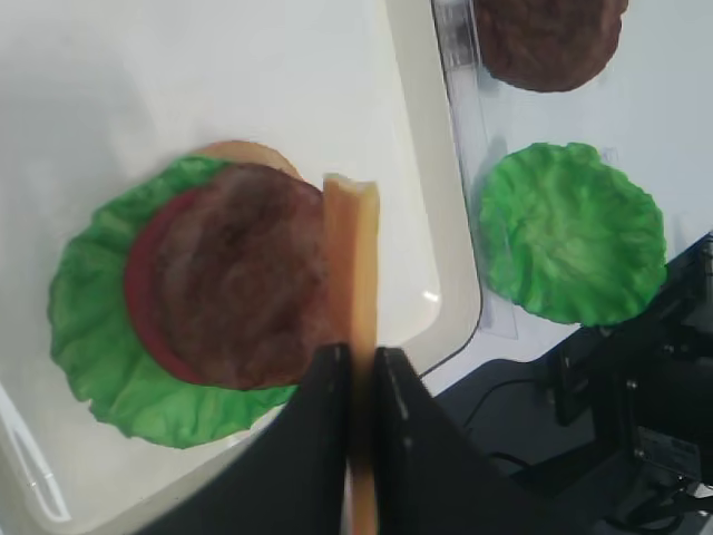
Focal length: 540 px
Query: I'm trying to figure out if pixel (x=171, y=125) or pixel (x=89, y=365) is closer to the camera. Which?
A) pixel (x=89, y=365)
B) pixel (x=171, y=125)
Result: A)
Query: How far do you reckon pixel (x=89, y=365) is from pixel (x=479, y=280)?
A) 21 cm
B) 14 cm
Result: A)
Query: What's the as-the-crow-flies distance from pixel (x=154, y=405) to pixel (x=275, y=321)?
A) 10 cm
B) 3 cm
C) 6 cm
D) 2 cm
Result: C)
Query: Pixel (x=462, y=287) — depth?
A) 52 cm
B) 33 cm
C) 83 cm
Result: B)
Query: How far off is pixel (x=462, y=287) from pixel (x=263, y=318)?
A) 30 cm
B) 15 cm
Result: B)
